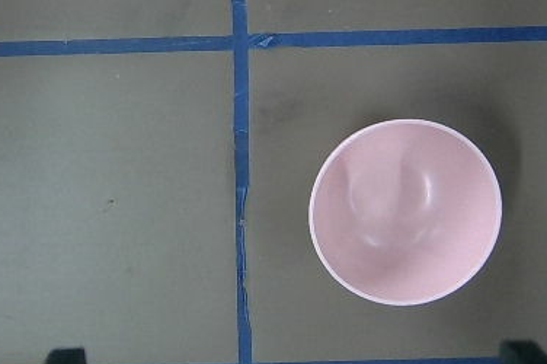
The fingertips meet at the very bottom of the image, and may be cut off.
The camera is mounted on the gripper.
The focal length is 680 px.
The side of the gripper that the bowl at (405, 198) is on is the right.
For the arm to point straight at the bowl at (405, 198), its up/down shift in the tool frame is 3.1 centimetres down.
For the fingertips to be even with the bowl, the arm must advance 30.9 centimetres.
